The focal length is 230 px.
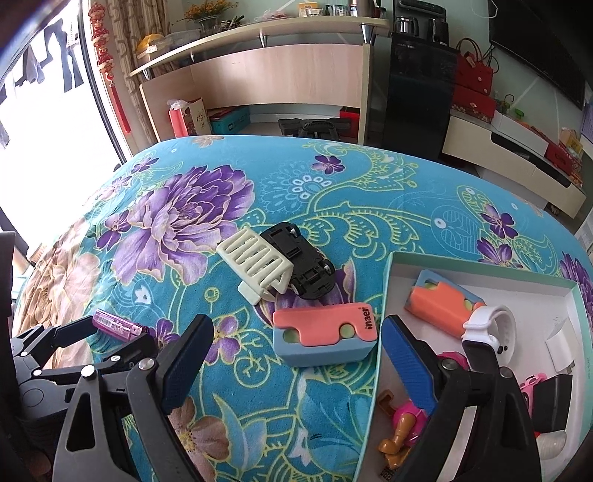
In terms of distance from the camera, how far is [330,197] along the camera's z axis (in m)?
0.243

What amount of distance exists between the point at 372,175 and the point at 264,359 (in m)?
0.238

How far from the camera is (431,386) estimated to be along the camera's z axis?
0.060m

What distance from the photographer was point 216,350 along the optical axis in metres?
0.153

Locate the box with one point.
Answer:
[387,289]

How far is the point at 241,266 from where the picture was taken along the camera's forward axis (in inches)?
5.82

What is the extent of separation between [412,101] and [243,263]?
45.25 inches

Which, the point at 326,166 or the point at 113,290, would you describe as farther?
the point at 326,166

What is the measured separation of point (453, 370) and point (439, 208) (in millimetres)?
218

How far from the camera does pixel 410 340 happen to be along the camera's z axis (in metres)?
0.085

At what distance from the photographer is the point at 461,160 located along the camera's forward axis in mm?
1026

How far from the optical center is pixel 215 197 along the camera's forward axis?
266 millimetres

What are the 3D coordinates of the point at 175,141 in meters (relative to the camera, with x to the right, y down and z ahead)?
(-0.269, -0.256, 0.412)

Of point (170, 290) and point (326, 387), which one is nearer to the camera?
point (326, 387)

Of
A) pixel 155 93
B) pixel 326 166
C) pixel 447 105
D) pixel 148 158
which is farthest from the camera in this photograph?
pixel 155 93

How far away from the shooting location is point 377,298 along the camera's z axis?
0.568 ft

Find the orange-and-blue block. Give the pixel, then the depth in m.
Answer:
(326, 334), 0.141 m

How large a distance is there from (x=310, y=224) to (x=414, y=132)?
3.548ft

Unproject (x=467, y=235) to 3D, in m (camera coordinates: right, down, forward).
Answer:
(0.190, -0.022, 0.198)
